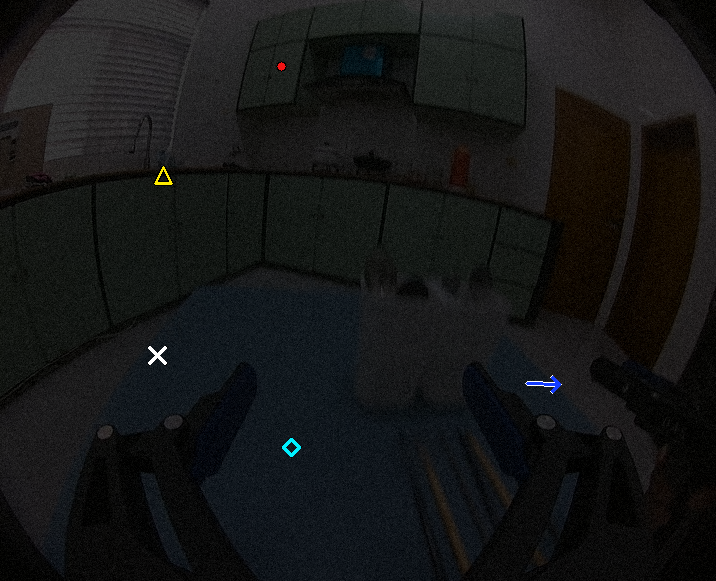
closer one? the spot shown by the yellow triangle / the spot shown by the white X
The spot shown by the white X is the nearer one.
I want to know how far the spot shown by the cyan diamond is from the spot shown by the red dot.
Looks like 256.4 cm.
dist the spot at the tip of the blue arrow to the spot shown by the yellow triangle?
Approximately 231.5 cm.
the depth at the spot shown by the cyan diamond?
About 20.7 cm.
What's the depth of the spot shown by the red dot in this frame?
I'd estimate 164.7 cm.
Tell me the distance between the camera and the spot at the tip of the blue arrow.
Approximately 112.2 cm.
